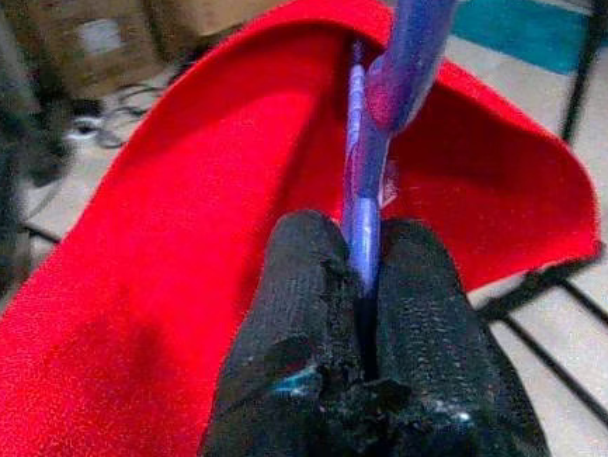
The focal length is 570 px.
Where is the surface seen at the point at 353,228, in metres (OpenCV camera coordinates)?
(0.007, 0.000, 0.085)

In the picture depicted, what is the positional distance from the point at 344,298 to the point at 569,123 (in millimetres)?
797

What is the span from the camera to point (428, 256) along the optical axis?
8.0 cm

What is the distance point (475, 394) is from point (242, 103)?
9.9cm

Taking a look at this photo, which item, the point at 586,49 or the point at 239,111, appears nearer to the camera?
the point at 239,111

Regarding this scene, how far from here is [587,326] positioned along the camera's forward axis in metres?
0.938

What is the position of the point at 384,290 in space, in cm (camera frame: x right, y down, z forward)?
(1.0, 0.8, 7.5)

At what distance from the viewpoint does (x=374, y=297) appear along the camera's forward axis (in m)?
0.077

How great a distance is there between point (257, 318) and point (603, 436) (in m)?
0.912

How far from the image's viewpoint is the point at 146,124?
140 millimetres

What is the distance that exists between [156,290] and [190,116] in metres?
0.043

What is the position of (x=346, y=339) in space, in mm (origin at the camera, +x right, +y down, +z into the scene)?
(5, 12, 64)

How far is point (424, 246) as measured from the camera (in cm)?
8.3

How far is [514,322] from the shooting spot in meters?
0.947

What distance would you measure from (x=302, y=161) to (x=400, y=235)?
6.4 centimetres

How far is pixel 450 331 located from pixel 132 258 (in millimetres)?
90

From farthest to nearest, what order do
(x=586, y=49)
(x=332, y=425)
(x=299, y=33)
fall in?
(x=586, y=49)
(x=299, y=33)
(x=332, y=425)

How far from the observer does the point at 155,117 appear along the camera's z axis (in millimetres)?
139

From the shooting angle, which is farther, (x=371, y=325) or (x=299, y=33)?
(x=299, y=33)

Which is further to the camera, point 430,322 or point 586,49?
point 586,49

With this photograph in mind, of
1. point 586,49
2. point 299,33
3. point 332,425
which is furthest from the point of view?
point 586,49

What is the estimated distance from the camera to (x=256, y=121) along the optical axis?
0.140m

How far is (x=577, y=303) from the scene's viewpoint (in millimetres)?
970
